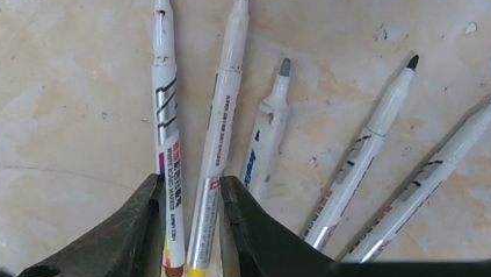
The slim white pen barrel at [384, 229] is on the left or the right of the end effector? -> right
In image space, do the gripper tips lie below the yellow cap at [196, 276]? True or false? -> false
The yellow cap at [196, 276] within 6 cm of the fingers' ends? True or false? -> false
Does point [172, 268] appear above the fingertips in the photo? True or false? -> false
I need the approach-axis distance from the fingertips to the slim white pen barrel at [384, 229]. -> 1 cm
